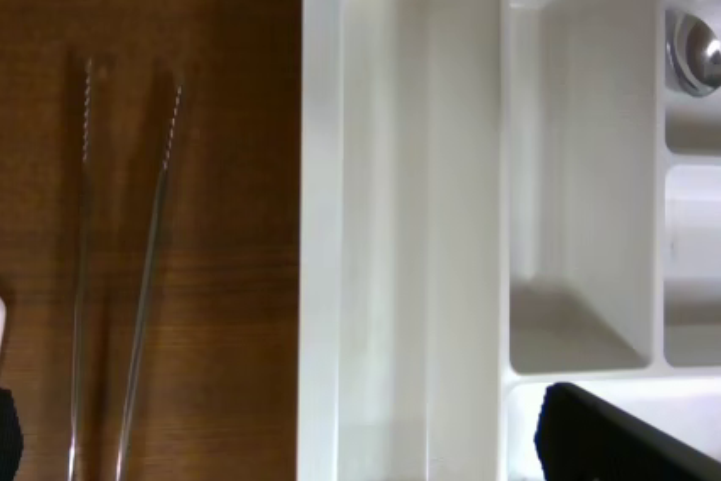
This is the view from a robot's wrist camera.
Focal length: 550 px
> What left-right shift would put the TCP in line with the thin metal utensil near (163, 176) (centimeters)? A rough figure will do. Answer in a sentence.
Measured left/right from the fingertips, the thin metal utensil near (163, 176) sits 6 cm left.
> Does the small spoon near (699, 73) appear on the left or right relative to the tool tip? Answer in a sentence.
The small spoon near (699, 73) lies to the gripper's right.
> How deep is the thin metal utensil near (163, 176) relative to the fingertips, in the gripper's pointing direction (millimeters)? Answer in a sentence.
In the gripper's forward direction, the gap from the tips to the thin metal utensil near (163, 176) measures 173 mm.
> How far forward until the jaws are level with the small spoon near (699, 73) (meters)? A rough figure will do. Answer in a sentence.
The fingertips would draw level with the small spoon near (699, 73) after a forward move of 0.23 m.
